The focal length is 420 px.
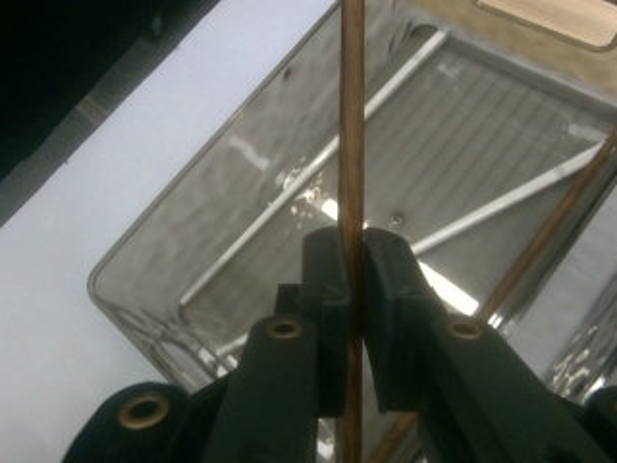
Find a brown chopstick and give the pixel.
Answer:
[351, 145]

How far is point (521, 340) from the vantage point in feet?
0.69

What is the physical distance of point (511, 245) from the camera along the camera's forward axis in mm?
225

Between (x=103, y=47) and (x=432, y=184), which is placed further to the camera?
(x=103, y=47)

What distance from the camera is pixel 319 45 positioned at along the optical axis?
219mm

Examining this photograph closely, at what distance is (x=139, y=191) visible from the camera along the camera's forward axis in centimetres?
29.8

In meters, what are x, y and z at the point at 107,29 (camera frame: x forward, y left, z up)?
(1.156, 0.556, 0.557)

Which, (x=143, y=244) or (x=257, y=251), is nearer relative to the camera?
(x=143, y=244)

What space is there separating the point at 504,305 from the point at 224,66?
0.839 feet

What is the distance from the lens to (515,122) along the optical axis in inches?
9.76

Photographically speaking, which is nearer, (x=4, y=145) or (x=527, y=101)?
(x=527, y=101)

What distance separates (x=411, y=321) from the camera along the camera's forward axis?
73 millimetres

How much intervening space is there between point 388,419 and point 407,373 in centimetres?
15.5

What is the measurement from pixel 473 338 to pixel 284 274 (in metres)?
0.19

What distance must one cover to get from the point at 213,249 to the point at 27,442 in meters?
0.16

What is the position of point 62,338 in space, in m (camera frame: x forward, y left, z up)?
(0.271, 0.159, -0.069)

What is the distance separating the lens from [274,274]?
0.823 feet

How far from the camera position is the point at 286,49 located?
31.2 cm
